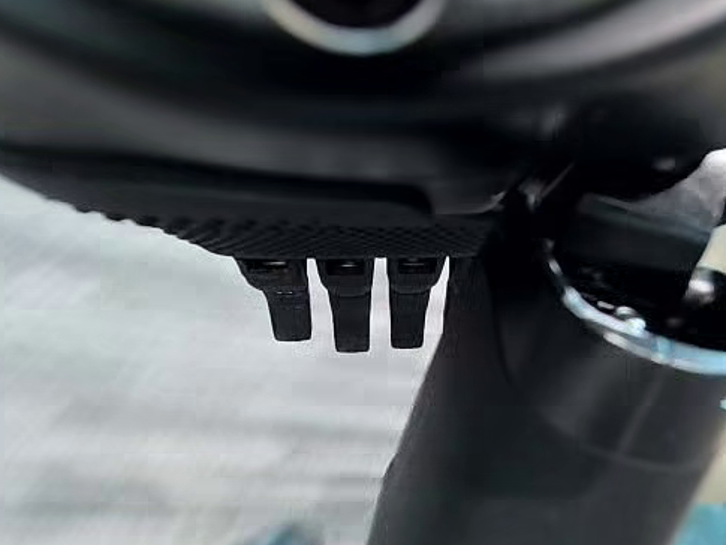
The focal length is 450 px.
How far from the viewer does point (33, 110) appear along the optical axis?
55 mm

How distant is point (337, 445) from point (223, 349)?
0.203 meters

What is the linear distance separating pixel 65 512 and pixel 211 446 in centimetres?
15.9

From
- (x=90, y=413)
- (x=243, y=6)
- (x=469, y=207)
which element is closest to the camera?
(x=243, y=6)

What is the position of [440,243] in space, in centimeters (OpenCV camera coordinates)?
(1.4, -0.5, 8.2)

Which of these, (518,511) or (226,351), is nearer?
(518,511)

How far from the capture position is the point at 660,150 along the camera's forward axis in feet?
0.180

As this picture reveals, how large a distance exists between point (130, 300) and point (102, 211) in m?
0.599

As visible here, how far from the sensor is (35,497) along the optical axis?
0.522 meters

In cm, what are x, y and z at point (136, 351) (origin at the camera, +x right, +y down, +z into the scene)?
(-28.0, 10.0, 59.5)

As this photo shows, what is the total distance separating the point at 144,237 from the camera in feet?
2.087

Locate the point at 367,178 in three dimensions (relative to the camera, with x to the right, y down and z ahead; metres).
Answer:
(0.001, -0.013, 0.062)

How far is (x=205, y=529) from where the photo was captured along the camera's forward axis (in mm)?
554

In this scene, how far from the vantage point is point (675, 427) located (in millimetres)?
55

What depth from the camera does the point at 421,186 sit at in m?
0.063

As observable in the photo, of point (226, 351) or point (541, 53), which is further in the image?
point (226, 351)

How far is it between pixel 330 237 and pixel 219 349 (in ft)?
1.903

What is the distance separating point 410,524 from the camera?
84 millimetres

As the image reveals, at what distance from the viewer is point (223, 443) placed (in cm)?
58.8

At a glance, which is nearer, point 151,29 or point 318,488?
point 151,29

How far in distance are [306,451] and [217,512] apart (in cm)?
12.5

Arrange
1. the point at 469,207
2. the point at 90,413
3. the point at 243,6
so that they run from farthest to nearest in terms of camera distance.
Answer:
the point at 90,413 > the point at 469,207 > the point at 243,6

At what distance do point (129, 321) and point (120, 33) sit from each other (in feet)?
2.036
